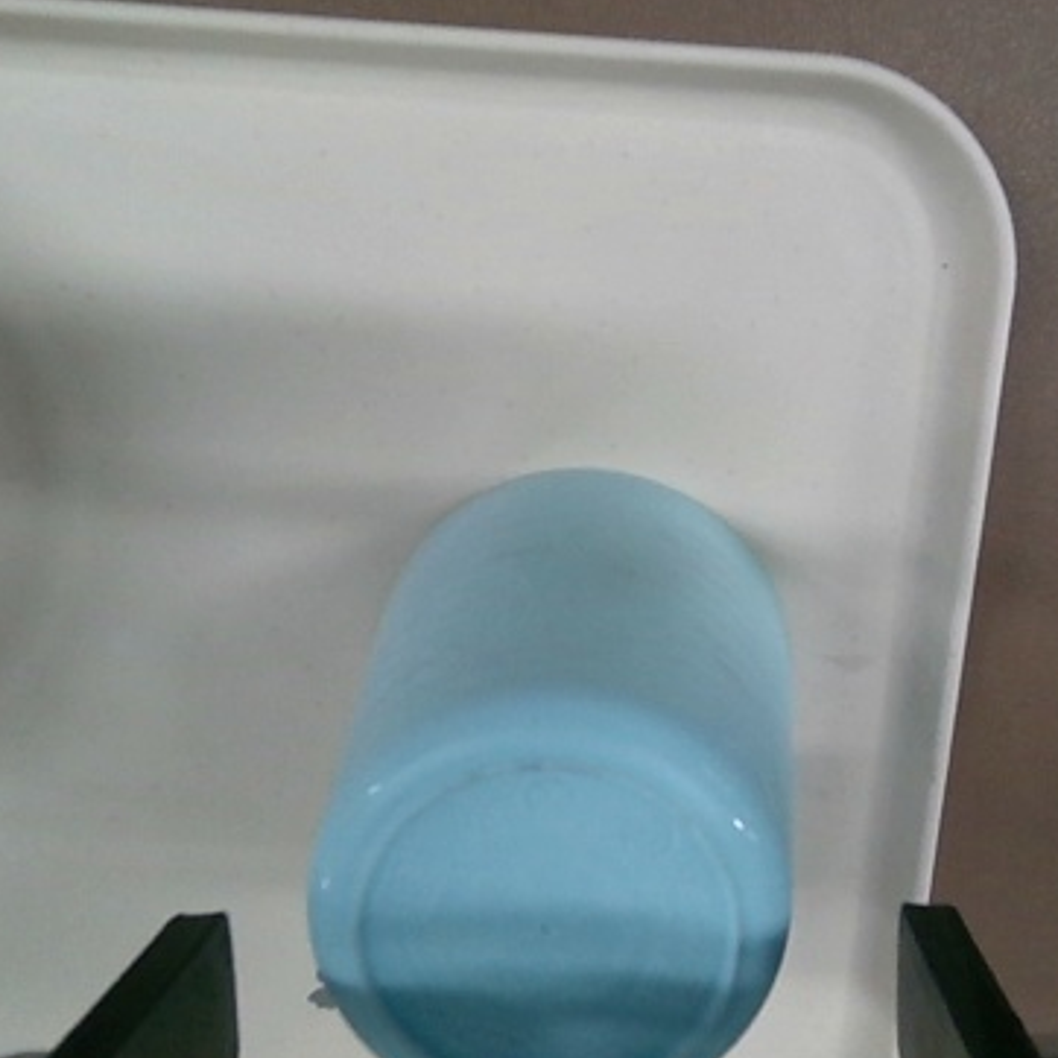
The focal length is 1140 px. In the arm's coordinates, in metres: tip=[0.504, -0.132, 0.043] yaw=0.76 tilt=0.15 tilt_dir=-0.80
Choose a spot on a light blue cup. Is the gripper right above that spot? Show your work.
Light blue cup: pixel (553, 869)
Spot straight below the gripper: (572, 931)
Error right in the image ≈ 0.001 m
Error up in the image ≈ 0.033 m
Image right, in the arm's axes = (cos(yaw), sin(yaw)) = (cos(0.76), sin(0.76)) = (0.725, 0.689)
Image up, in the arm's axes = (-sin(yaw), cos(yaw)) = (-0.689, 0.725)
Move = error right · image right + error up · image up = 0.001 · (0.725, 0.689) + 0.033 · (-0.689, 0.725) = (-0.022, 0.025) m
Target = tip + move = (0.504, -0.132) + (-0.022, 0.025) = (0.482, -0.107) m
Distance to move = √((-0.022)² + 0.025²) = 0.033 m
Lined up (within 0.02 m)? 0.033 ≥ 0.02, so no
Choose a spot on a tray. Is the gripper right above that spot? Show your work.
Tray: pixel (176, 302)
Spot straight below the gripper: (572, 931)
Error right in the image ≈ -0.067 m
Error up in the image ≈ 0.089 m
Image right, in the arm's axes = (cos(yaw), sin(yaw)) = (cos(0.76), sin(0.76)) = (0.725, 0.689)
Image up, in the arm's axes = (-sin(yaw), cos(yaw)) = (-0.689, 0.725)
Move = error right · image right + error up · image up = -0.067 · (0.725, 0.689) + 0.089 · (-0.689, 0.725) = (-0.110, 0.018) m
Target = tip + move = (0.504, -0.132) + (-0.110, 0.018) = (0.394, -0.114) m
Distance to move = √((-0.110)² + 0.018²) = 0.111 m
Lined up (within 0.02 m)? 0.111 ≥ 0.02, so no
